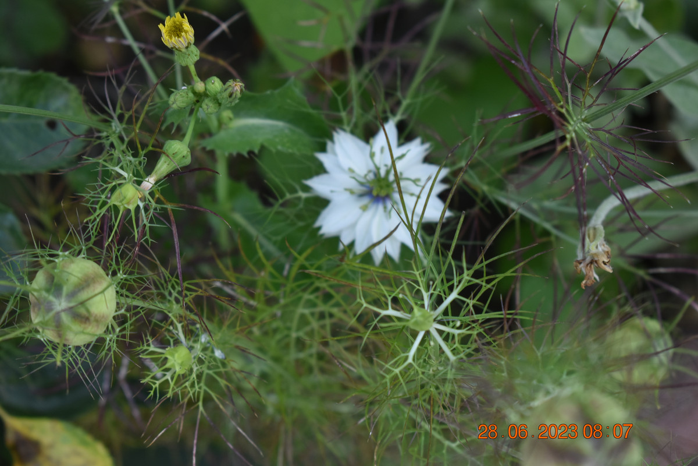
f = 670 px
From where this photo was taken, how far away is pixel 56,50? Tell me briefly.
The range from the camera to pixel 56,50 is 12.7 inches.
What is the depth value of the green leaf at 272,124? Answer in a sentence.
The camera is separated from the green leaf at 272,124 by 9.3 inches.
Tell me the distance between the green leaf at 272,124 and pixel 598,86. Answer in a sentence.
Between the green leaf at 272,124 and pixel 598,86, the distance is 6.1 inches.
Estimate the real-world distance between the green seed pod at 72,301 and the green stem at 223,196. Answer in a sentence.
The estimated distance from the green stem at 223,196 to the green seed pod at 72,301 is 3.4 inches.
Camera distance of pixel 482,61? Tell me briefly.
Pixel 482,61 appears at a camera distance of 12.3 inches.
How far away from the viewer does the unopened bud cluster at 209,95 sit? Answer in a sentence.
The unopened bud cluster at 209,95 is at a depth of 7.1 inches.
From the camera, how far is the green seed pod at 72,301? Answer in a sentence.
In this image, the depth of the green seed pod at 72,301 is roughly 6.8 inches.
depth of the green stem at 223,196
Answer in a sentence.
Relative to the camera, the green stem at 223,196 sits at a depth of 9.8 inches.
